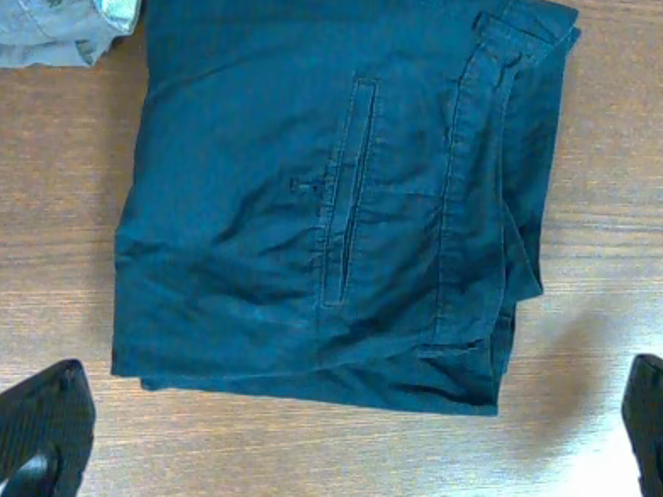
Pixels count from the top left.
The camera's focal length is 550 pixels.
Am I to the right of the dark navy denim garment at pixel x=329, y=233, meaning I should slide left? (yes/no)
yes
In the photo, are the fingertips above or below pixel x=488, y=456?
above
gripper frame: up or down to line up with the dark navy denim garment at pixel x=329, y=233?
down
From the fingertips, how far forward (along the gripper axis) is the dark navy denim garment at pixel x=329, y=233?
~21 cm
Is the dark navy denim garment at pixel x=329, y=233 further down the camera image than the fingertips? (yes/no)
no
